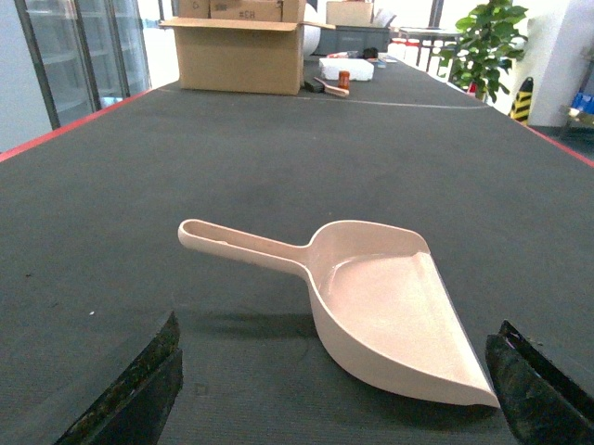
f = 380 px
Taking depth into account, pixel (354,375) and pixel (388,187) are 0.451 metres apart.
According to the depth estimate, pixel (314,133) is 0.987 metres from the camera.
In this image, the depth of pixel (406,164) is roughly 0.809 metres.
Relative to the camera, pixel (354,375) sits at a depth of 0.312 metres.
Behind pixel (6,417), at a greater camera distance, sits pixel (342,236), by 0.180 metres.
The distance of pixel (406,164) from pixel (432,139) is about 0.235 metres.
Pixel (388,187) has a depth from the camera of 0.698 metres.
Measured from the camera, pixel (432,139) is 0.985 metres away.
